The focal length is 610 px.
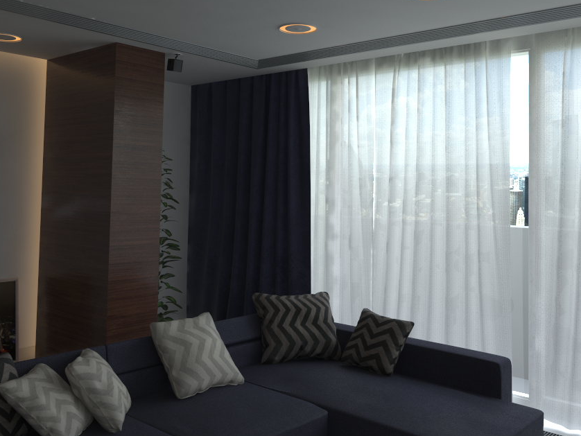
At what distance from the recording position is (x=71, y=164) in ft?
15.8

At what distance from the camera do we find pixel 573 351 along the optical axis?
4.01 m

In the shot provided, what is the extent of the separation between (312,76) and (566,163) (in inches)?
90.0

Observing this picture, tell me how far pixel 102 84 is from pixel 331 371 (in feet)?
8.70

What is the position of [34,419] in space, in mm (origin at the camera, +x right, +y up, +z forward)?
(-1112, -871, 2717)

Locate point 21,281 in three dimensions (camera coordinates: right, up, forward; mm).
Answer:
(-2277, -532, 5176)

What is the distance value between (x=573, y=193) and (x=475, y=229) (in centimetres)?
73

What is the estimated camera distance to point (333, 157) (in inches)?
207

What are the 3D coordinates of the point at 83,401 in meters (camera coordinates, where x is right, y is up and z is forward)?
(-0.98, -0.86, 2.96)

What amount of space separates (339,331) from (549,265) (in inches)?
58.1

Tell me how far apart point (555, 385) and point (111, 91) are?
363 centimetres

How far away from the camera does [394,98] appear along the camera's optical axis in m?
4.80

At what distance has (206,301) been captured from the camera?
20.4ft

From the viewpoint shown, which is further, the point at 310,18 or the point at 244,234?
the point at 244,234

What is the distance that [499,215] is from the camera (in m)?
4.35

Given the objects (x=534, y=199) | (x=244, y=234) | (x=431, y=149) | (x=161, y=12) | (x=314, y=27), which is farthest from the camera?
(x=244, y=234)

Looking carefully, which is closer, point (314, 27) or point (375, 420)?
point (375, 420)

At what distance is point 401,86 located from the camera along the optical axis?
480 cm

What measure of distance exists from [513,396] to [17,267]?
398 centimetres

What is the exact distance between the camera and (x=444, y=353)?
3.94 m

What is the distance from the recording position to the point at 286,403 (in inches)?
137

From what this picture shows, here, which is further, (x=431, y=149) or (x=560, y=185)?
(x=431, y=149)

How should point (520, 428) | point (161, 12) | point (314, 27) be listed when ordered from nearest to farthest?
point (520, 428) < point (161, 12) < point (314, 27)
